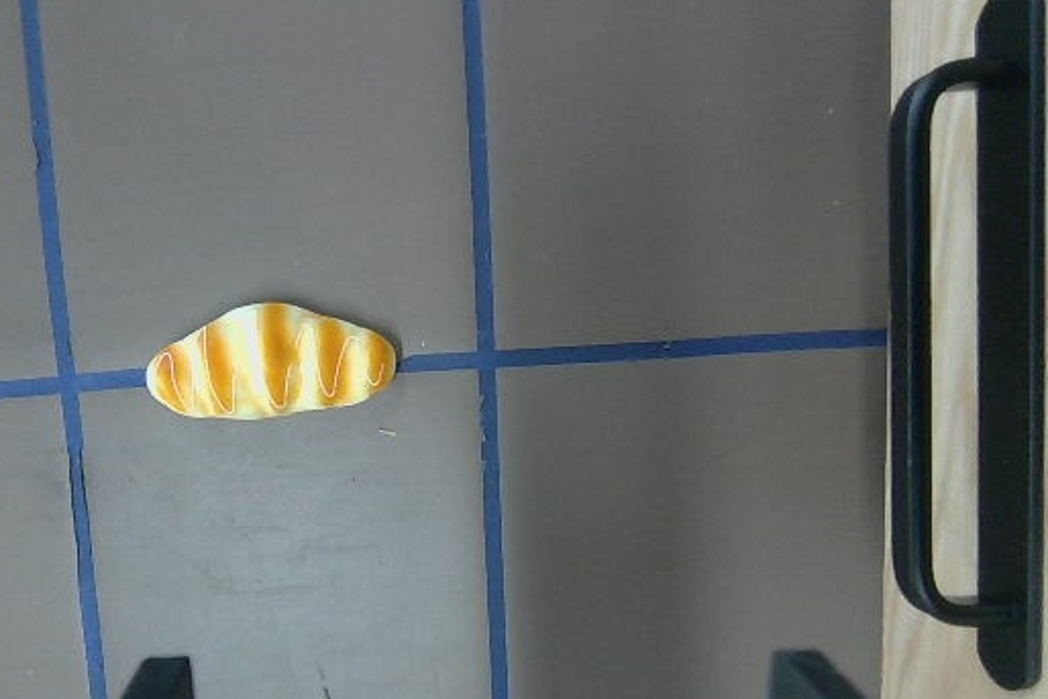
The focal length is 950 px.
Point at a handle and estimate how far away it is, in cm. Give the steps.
Pixel: (1004, 72)
Edge pixels: (967, 60), (967, 624)
Span in pixels = 624 − 60 = 564 px
True span ≈ 18.1 cm
Distance = focal length × true span ÷ span in pixels = 950 × 18.1 ÷ 564 = 30.5 cm
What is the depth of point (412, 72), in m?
0.513
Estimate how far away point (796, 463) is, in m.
0.536
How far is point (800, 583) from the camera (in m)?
0.546
